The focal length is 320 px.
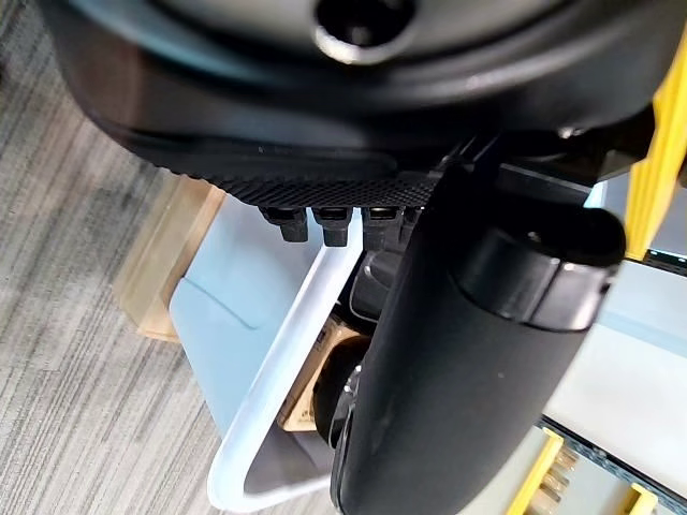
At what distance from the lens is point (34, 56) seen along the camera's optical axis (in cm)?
41.0

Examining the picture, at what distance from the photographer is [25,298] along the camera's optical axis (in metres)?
0.499

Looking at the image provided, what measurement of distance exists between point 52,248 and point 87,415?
1.141 feet

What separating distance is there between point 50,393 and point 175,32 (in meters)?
0.786

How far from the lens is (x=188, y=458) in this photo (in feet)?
2.742

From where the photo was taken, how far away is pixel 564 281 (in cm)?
5.3

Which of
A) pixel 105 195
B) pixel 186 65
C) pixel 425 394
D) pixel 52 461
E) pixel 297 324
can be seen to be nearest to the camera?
pixel 186 65

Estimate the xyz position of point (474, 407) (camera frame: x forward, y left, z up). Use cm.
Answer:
(6.8, -2.4, -2.9)

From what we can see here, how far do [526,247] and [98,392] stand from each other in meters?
0.817

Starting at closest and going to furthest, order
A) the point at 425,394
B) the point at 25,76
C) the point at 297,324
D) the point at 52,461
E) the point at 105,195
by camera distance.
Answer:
the point at 425,394, the point at 297,324, the point at 25,76, the point at 105,195, the point at 52,461

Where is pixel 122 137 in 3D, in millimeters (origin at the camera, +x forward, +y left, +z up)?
(53, 39, 22)

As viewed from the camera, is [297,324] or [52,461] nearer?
[297,324]

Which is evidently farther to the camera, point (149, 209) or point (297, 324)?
point (149, 209)

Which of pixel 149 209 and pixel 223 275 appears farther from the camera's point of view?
pixel 149 209

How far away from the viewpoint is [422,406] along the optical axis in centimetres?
7.3

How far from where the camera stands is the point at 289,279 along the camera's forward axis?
0.342 meters

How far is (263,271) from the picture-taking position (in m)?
0.379

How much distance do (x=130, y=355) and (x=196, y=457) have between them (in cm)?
38.7

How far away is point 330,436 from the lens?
0.385 metres

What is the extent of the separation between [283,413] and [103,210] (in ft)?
1.444

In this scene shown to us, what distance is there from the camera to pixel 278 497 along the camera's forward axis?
0.318 metres

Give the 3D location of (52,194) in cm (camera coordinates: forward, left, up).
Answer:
(47.6, 45.3, 11.3)

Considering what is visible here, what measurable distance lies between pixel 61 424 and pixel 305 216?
2.486ft
